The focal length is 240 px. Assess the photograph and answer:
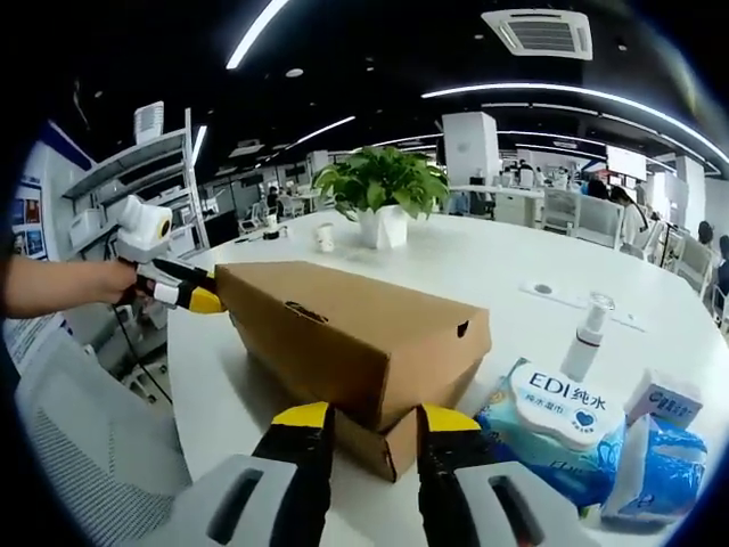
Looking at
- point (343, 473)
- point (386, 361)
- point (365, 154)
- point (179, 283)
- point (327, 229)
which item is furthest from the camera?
point (327, 229)

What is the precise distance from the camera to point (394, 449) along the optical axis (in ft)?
0.379

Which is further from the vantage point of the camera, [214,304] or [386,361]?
[214,304]

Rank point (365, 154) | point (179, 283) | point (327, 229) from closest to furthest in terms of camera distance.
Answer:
point (179, 283) → point (365, 154) → point (327, 229)

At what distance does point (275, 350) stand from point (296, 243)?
2.726 ft

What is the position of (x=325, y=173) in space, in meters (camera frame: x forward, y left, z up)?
(0.605, 0.145, 0.338)

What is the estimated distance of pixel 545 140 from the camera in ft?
13.611

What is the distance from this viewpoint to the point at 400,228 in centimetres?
69.1

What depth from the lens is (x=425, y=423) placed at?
0.093 metres

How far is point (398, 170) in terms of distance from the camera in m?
0.574

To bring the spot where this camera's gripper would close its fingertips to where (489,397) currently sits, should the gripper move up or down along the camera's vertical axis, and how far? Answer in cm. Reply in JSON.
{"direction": "down", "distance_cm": 5.5}

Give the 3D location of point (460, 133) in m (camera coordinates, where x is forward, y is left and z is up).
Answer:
(4.364, -1.917, 3.661)

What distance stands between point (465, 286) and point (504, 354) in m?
0.196

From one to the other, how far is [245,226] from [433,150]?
4963 millimetres

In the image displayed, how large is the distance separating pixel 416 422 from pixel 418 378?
0.096 ft

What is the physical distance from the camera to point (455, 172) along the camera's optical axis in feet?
15.994

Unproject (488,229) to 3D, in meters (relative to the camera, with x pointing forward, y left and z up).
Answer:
(0.834, -0.429, 0.249)

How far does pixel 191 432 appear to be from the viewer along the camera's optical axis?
0.188m

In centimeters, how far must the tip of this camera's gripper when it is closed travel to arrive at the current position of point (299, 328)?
6.6

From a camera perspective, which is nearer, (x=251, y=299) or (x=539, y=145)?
(x=251, y=299)

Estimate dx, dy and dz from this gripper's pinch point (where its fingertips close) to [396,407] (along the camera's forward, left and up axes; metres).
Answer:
(-0.025, 0.002, 0.003)

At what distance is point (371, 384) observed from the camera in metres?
0.098

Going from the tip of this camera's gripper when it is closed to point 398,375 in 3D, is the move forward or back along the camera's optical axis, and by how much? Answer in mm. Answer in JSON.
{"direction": "back", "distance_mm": 30}

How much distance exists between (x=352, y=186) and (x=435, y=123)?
5.914m

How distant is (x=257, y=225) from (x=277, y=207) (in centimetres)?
83.8

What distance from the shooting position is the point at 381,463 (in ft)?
0.435

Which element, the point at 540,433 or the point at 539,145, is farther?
the point at 539,145
